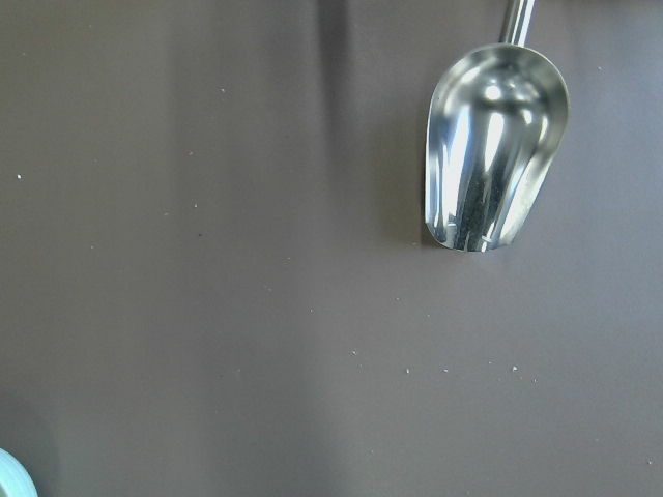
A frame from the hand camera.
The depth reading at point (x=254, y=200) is 0.377 metres.
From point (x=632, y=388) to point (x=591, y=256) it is 0.104 metres.
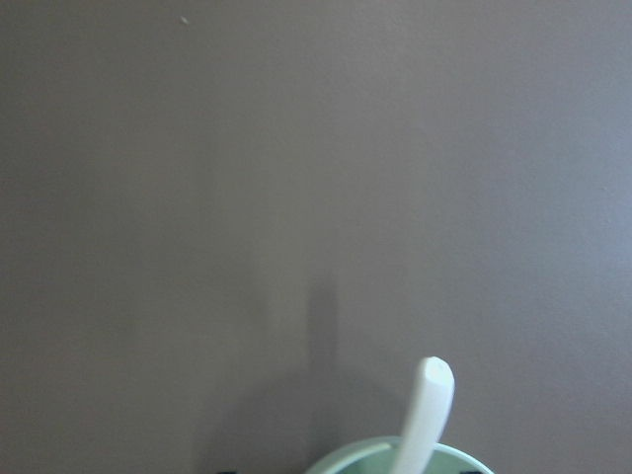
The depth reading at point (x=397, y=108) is 0.267 metres.
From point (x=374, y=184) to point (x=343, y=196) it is 0.020 metres.
